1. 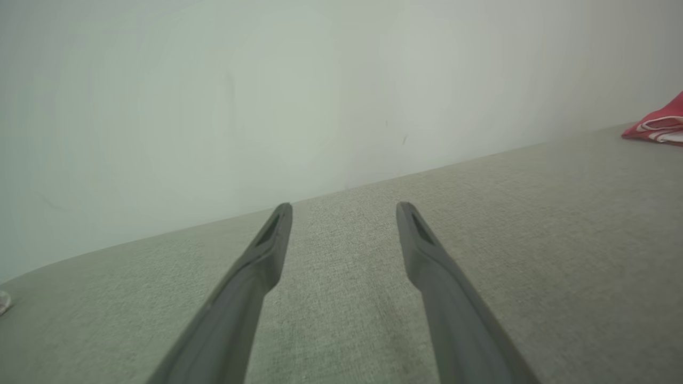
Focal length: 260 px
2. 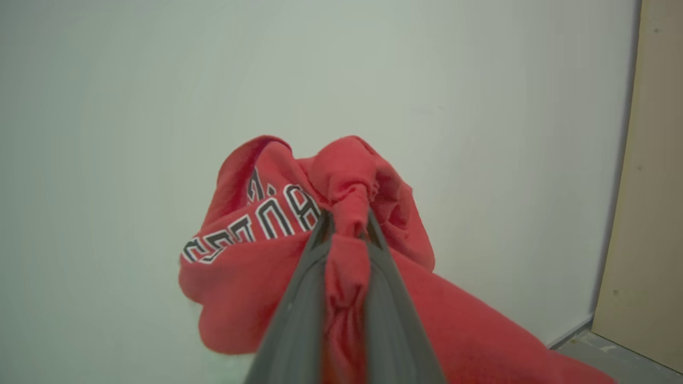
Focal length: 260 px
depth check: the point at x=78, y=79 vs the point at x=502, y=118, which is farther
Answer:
the point at x=502, y=118
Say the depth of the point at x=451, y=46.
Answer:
525mm
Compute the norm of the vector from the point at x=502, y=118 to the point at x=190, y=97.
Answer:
660mm
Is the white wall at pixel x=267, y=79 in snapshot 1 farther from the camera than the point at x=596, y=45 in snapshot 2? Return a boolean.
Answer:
false
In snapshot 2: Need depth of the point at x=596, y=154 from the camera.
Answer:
817mm
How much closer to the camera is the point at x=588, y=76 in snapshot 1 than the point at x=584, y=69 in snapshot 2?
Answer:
183mm
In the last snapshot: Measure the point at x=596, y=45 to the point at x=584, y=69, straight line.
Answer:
92mm
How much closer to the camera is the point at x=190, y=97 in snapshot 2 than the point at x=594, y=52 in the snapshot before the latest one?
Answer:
123mm
